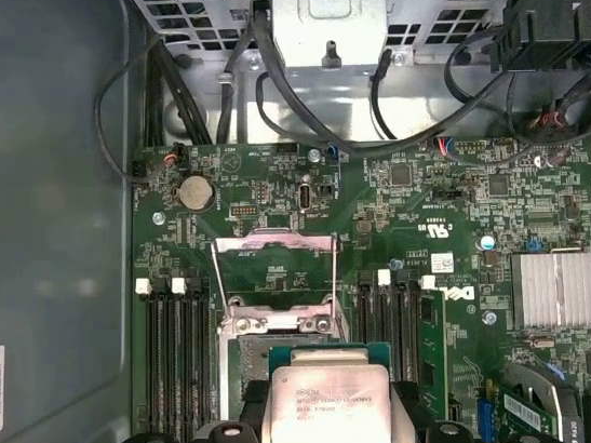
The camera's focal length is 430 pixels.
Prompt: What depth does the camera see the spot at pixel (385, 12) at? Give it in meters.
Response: About 0.182 m.

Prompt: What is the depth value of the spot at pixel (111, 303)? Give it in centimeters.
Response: That's 23.8 cm.

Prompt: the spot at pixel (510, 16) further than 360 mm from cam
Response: No

